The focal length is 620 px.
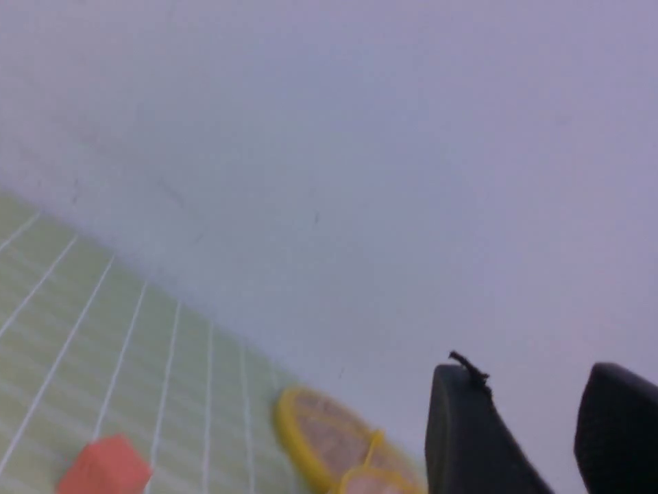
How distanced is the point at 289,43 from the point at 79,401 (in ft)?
1.350

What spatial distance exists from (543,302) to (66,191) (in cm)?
59.1

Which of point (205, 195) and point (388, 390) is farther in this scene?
point (388, 390)

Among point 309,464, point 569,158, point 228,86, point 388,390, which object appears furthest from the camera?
point 388,390

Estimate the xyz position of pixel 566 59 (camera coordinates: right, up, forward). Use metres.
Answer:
(0.257, 0.203, 0.696)

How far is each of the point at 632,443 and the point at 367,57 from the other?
2.023 feet

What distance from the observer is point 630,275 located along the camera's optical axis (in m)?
0.795

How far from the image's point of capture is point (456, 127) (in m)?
0.706

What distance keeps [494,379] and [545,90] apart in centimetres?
37.2

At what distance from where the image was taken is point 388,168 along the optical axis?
715 mm

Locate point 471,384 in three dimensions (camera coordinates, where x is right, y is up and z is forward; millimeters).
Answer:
(24, -23, 106)

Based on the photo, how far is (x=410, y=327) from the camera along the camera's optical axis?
795mm

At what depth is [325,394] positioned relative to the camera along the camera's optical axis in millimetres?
823

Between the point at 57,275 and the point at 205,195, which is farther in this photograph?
the point at 205,195

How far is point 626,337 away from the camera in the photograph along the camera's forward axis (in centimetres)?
82.7

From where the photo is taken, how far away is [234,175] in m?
0.699

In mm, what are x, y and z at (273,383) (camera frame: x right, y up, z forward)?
(-68, -169, 762)

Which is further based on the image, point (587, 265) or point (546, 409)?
point (546, 409)

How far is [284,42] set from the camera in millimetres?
654

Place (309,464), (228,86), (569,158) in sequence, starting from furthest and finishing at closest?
(569,158)
(228,86)
(309,464)

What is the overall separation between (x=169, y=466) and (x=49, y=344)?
14.2 cm

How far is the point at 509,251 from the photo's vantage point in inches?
30.19

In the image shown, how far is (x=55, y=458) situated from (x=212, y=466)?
15.1 centimetres
